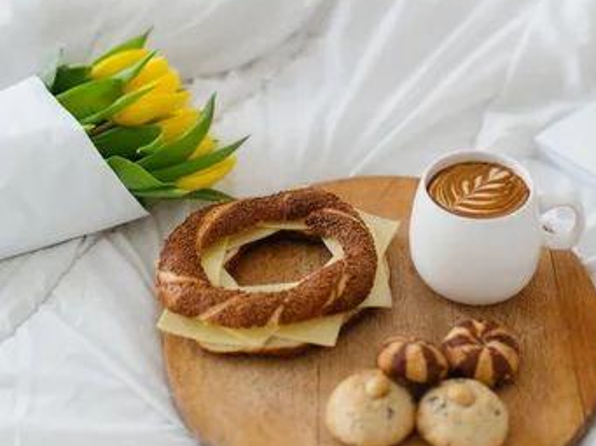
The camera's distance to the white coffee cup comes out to 1.2 m.
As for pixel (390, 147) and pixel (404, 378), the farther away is pixel (390, 147).
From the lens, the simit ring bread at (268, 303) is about 1.2 m away.
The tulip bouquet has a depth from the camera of 1.4 m.
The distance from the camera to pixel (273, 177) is 1.4 m.
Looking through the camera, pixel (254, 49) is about 1.6 m away.
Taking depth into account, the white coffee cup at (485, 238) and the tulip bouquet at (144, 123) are 0.3 m apart.
